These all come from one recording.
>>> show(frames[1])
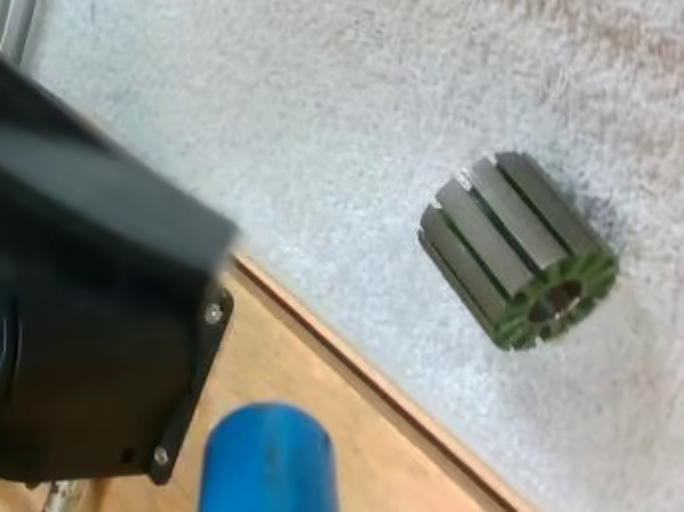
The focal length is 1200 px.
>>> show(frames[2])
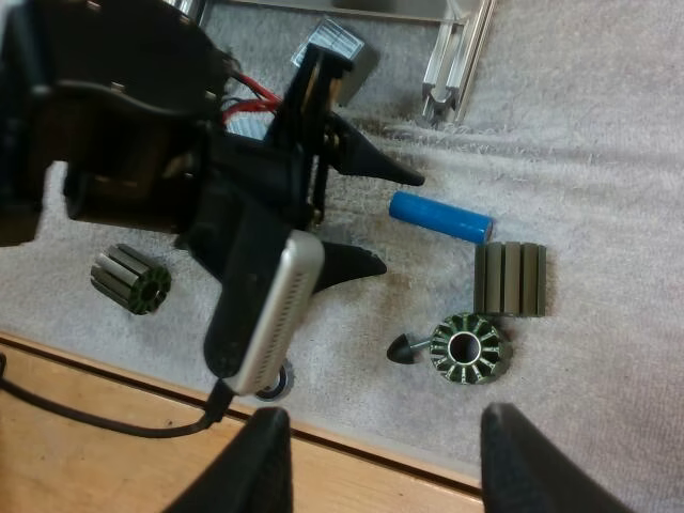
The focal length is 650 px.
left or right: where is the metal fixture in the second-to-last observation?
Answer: right
